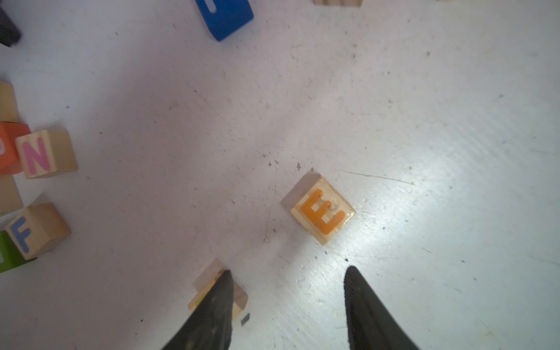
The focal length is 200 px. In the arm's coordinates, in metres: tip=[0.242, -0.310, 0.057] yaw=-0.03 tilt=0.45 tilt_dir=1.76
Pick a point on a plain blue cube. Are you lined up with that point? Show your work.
Plain blue cube: pixel (232, 15)
Spot straight below the gripper: (288, 244)
Error right in the picture ≈ -0.032 m
Error up in the picture ≈ 0.141 m
Picture right, in the arm's axes = (cos(yaw), sin(yaw)) = (cos(-0.03), sin(-0.03)) = (1.000, -0.030)
Picture up, in the arm's axes = (-sin(yaw), cos(yaw)) = (0.030, 1.000)
Move = error right × picture right + error up × picture up = -0.032 × (1.000, -0.030) + 0.141 × (0.030, 1.000) = (-0.028, 0.142) m
Goal = tip + move = (0.242, -0.310) + (-0.028, 0.142) = (0.214, -0.168) m
Length of the move = √((-0.028)² + 0.142²) = 0.145 m
Lined up (within 0.02 m)? 0.145 ≥ 0.02, so no
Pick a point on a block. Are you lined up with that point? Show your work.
Block: pixel (321, 210)
Spot straight below the gripper: (288, 244)
Error right in the picture ≈ 0.022 m
Error up in the picture ≈ 0.027 m
Picture right, in the arm's axes = (cos(yaw), sin(yaw)) = (cos(-0.03), sin(-0.03)) = (1.000, -0.030)
Picture up, in the arm's axes = (-sin(yaw), cos(yaw)) = (0.030, 1.000)
Move = error right × picture right + error up × picture up = 0.022 × (1.000, -0.030) + 0.027 × (0.030, 1.000) = (0.023, 0.026) m
Goal = tip + move = (0.242, -0.310) + (0.023, 0.026) = (0.265, -0.284) m
Length of the move = √(0.023² + 0.026²) = 0.035 m
Lined up (within 0.02 m)? 0.035 ≥ 0.02, so no
